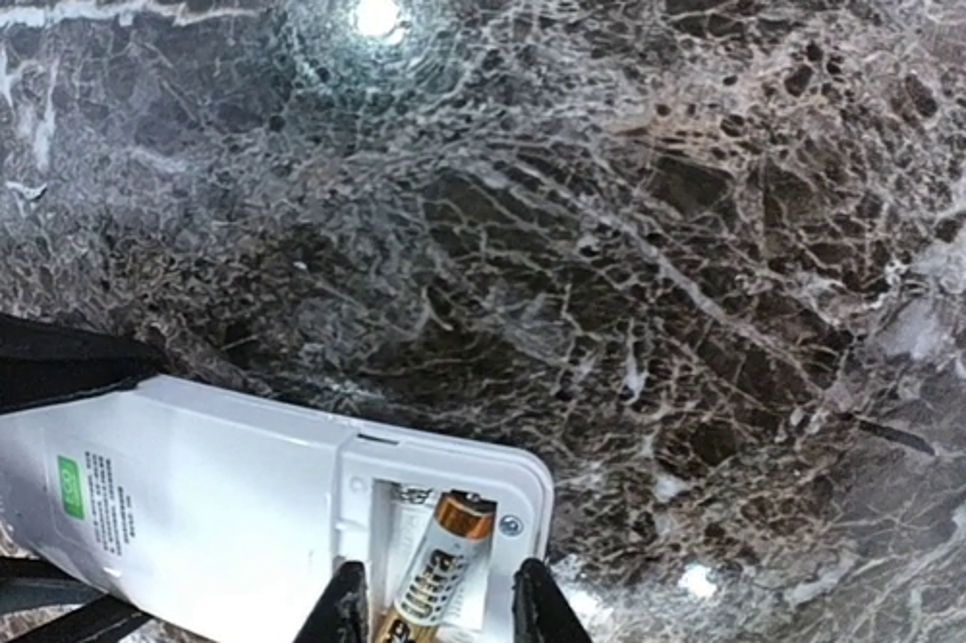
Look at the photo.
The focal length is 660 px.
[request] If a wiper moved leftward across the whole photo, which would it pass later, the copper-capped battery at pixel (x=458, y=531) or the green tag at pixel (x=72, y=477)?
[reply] The green tag.
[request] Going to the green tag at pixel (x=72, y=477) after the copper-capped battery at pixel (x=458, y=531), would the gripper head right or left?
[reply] Left.
